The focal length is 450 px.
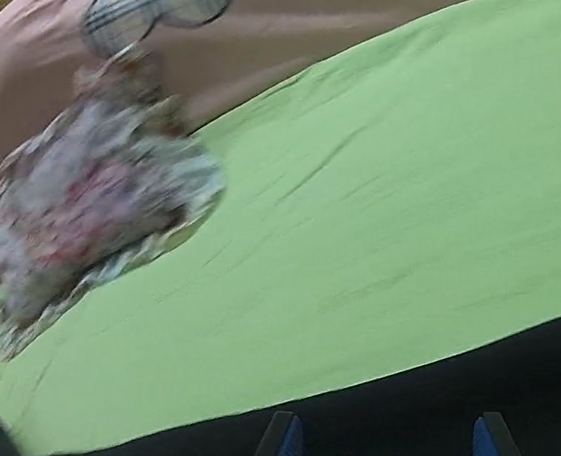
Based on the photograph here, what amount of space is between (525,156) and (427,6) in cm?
34.6

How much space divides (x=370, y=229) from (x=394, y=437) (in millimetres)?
178

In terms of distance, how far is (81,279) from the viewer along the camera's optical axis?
58.3 centimetres

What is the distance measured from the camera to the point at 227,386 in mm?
300

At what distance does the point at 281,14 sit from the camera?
22.06 inches

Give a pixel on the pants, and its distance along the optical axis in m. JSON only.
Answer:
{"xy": [390, 432], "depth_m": 0.186}

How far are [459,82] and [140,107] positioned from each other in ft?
1.302

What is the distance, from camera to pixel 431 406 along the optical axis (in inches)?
7.28

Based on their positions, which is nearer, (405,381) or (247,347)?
(405,381)

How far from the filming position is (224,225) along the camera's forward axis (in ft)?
1.580

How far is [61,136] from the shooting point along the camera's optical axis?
0.569 meters

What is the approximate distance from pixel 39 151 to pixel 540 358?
646 mm

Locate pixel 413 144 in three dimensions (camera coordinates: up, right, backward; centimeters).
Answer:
(7.7, 11.5, -38.9)

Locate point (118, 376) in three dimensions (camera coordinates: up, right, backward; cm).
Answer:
(-13.3, -16.0, -39.9)

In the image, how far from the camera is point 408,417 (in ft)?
0.613

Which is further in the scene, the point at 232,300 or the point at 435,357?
the point at 232,300

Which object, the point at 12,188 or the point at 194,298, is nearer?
the point at 194,298

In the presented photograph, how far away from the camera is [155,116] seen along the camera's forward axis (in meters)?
0.578
